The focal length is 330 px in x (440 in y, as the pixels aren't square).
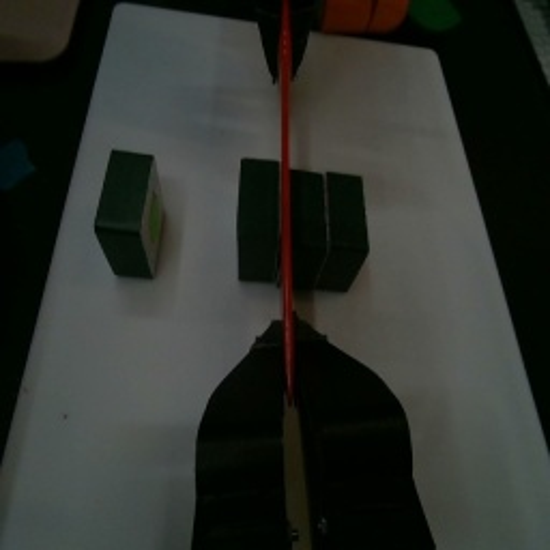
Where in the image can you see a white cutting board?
(389,323)

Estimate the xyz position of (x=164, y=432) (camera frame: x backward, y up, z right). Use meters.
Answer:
(-0.147, -0.052, -0.050)

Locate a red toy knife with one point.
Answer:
(286, 132)

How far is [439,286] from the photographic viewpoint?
0.19 m

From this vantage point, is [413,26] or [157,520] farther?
[413,26]

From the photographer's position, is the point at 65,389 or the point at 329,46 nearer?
the point at 65,389

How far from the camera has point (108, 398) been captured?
15.0cm

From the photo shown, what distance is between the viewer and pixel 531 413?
0.17 m

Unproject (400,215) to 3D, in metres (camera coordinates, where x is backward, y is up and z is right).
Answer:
(-0.210, 0.029, 0.079)

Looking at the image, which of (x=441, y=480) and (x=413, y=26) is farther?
(x=413, y=26)

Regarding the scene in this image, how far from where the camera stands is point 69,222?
0.581 ft

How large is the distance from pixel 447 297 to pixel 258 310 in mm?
111

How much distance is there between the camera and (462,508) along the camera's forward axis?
152 millimetres

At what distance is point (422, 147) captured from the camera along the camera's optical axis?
233mm

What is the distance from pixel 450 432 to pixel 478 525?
31mm

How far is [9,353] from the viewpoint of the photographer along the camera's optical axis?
0.500 ft

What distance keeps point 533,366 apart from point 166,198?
0.22 meters

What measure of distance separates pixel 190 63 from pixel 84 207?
103 mm

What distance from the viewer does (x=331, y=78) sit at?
0.24m
